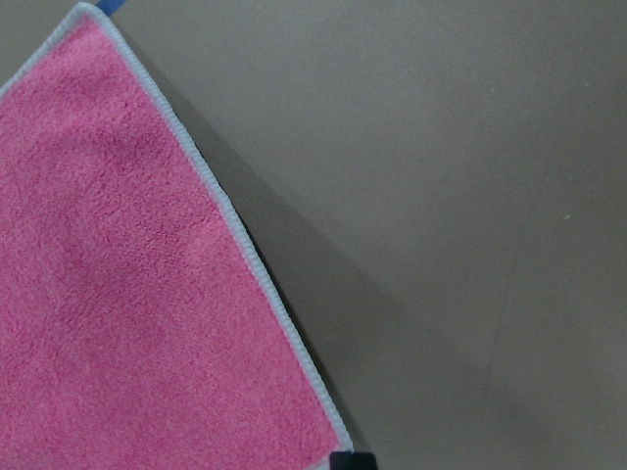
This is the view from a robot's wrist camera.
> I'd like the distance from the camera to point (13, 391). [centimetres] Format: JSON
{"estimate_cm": 23.6}
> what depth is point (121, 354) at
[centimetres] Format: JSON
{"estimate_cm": 21.7}
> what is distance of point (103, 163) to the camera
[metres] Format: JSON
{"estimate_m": 0.220}
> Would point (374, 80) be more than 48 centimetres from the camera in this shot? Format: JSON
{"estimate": false}
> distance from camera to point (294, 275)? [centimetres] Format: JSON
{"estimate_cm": 20.4}
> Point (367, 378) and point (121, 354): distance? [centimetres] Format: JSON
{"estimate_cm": 11.7}
